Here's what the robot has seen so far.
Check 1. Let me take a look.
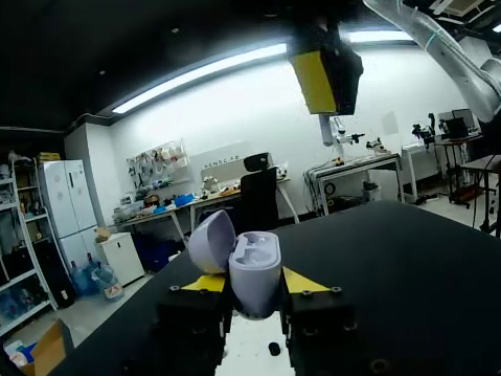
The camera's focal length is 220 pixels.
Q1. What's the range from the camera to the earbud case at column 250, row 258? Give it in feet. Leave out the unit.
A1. 0.3

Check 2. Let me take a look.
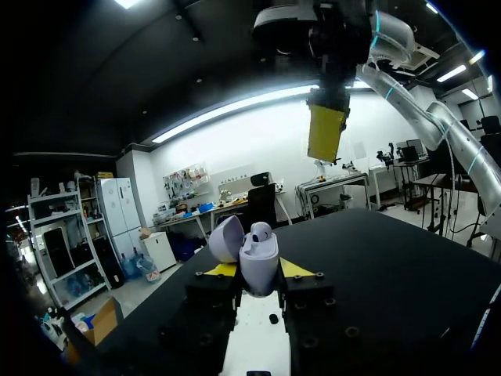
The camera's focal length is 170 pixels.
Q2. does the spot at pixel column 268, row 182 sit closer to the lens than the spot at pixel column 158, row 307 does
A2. No

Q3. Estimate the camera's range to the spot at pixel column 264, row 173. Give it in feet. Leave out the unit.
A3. 7.0

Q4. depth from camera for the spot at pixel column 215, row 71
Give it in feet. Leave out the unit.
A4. 7.8

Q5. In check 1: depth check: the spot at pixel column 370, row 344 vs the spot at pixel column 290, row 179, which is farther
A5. spot at pixel column 290, row 179

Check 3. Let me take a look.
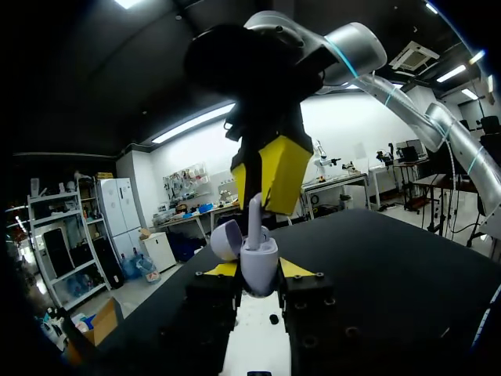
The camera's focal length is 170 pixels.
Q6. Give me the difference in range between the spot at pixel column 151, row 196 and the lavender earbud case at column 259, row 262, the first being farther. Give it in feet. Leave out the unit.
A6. 10.1

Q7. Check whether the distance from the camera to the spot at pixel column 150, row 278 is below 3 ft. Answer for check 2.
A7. No

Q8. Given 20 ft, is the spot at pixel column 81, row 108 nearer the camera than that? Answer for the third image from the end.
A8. Yes

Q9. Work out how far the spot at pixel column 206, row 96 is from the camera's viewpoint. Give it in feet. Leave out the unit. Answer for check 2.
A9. 8.9

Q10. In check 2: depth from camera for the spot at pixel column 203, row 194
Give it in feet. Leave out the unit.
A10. 10.7

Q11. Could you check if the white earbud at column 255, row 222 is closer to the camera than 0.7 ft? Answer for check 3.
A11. Yes

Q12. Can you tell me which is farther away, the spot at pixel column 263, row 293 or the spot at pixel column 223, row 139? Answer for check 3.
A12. spot at pixel column 223, row 139

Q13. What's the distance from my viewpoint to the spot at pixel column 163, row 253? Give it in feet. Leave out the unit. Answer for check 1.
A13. 8.7

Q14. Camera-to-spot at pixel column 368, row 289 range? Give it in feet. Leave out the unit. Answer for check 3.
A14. 0.6

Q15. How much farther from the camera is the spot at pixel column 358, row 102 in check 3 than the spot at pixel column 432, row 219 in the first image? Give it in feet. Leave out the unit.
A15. 7.7

